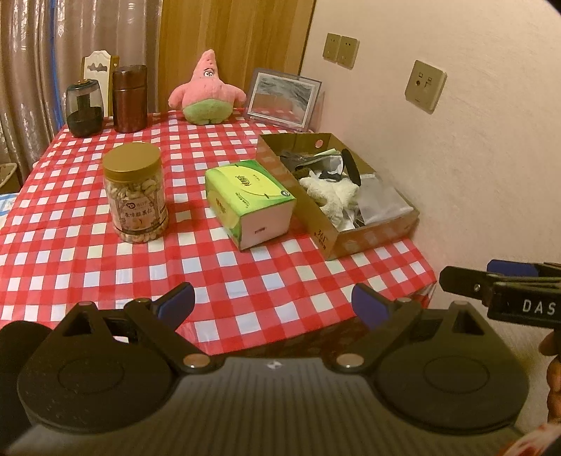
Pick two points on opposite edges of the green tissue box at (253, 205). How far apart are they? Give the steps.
Physical span ≈ 14.5 cm
Endpoints: (235, 162), (268, 240)
Apparent span = √((268 - 235)² + (240 - 162)²) = 85 px
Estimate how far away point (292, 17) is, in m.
0.696
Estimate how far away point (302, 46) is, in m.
0.789
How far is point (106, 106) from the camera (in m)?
1.008
